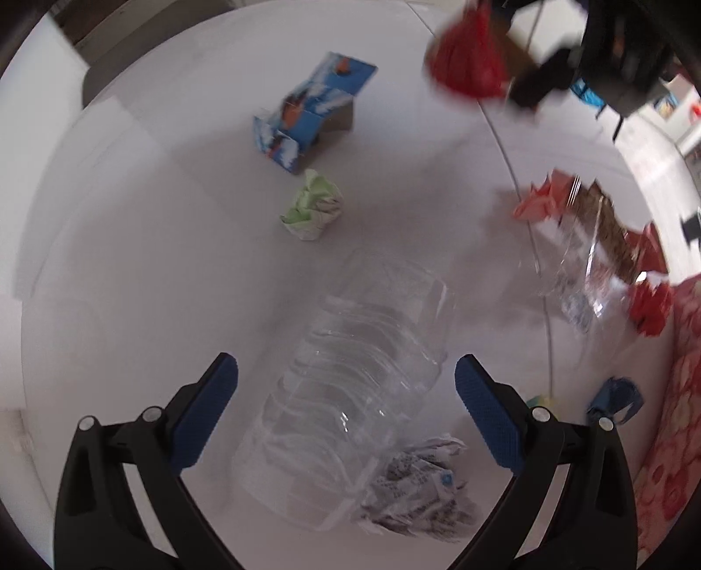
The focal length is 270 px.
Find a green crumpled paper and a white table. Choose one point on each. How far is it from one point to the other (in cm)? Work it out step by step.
Green crumpled paper: at (313, 206), depth: about 14.2 cm
White table: at (131, 263), depth: about 16.9 cm
Difference across the image: about 16.0 cm
Depth difference = 16.9 - 14.2 = 2.7 cm
Straight-line distance = sqrt(difference across the image^2 + depth difference^2) = sqrt(16.0^2 + 2.7^2) = 16.2 cm
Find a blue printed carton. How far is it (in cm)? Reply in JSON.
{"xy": [306, 114], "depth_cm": 14.8}
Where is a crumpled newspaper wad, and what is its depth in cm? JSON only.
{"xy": [416, 486], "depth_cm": 12.2}
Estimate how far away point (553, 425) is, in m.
0.054
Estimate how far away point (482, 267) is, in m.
0.147
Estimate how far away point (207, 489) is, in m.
0.128
